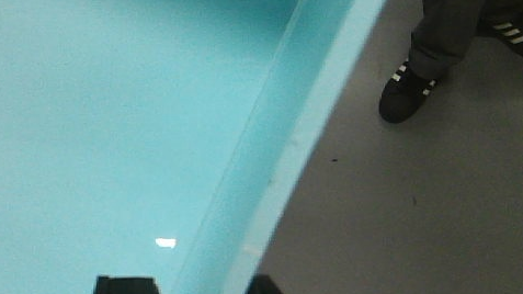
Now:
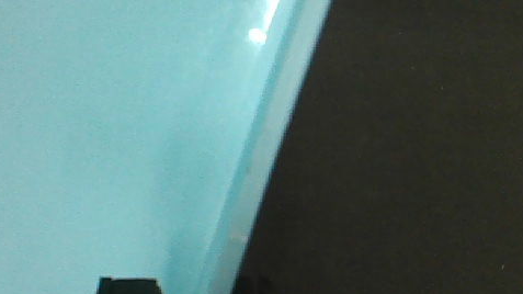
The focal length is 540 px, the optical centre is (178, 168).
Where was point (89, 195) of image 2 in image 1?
[88, 79]
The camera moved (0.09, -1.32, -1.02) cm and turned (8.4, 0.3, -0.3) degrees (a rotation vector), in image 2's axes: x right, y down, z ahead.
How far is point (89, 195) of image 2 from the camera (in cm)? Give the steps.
Same point in image 1: (88, 79)
Lens distortion: small
With the camera's turn undone = (88, 79) rotated by (-8.4, -0.3, 0.3) degrees = (87, 158)
Disparity in y = 158 − 195 = -37 px
Pixels from centre = 158 − 168 = -10 px
Depth = (focal length × move down − pixels from centre × move ahead) / disparity = (540 × (-1.32) − (-10) × (-1.02)) / (-37) = (-712.8 − 10.2) / (-37) = -723 / (-37) = 19.5 cm
